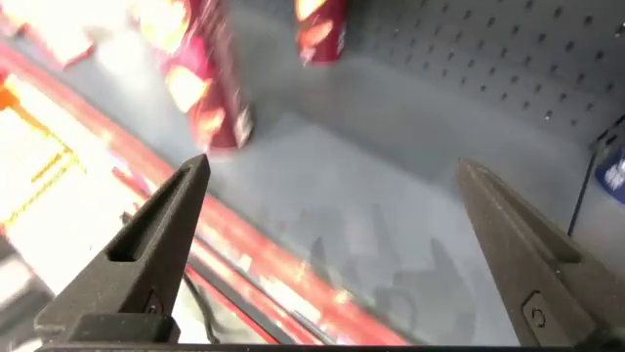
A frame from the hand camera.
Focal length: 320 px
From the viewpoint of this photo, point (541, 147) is 0.367 m away.
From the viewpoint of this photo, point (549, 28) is 0.336 m away.
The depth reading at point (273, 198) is 0.343 m.
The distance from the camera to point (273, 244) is 0.315 m.
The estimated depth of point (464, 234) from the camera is 0.312 m.
